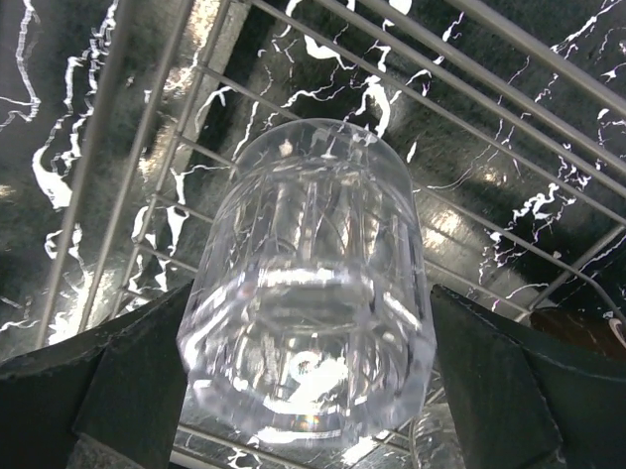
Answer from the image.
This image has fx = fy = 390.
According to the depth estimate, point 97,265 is 22 cm from the camera.
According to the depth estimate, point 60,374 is 7 cm from the camera.
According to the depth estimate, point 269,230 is 10 cm from the camera.
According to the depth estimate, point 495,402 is 9 cm from the camera.
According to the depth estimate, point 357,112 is 18 cm from the camera.
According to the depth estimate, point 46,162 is 19 cm from the camera.
